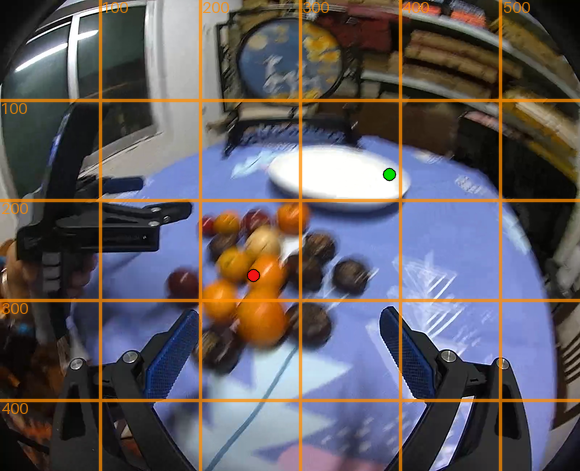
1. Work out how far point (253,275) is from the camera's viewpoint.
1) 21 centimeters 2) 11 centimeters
1) 21 centimeters
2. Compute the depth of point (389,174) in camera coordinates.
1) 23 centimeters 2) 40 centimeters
2) 40 centimeters
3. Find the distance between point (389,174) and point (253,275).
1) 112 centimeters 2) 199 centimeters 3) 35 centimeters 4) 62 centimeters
3) 35 centimeters
